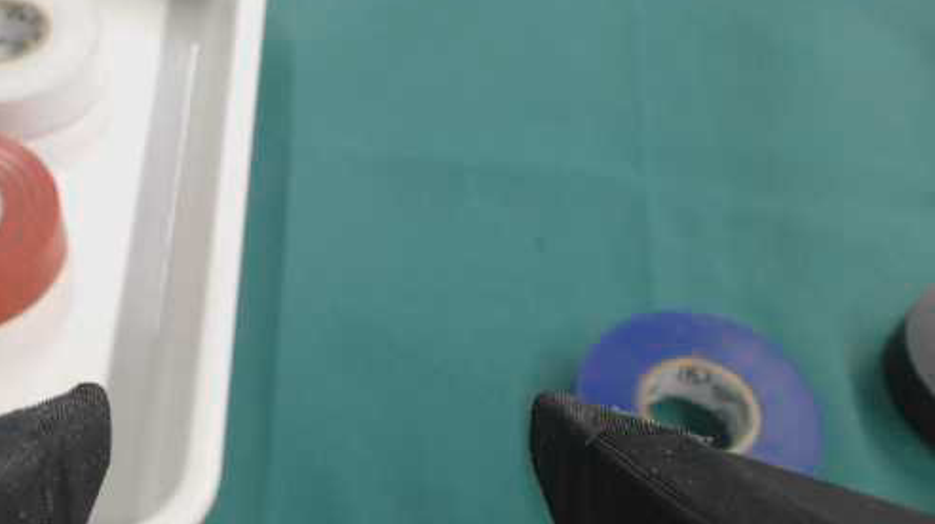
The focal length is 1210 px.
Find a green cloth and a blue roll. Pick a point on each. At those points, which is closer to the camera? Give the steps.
Green cloth: pixel (540, 131), depth: about 45.3 cm
Blue roll: pixel (704, 359), depth: about 37.9 cm
Comparison: 37.9 < 45.3
Closer: blue roll
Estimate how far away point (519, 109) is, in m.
0.459
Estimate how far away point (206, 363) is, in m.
0.341
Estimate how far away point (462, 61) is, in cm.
47.2
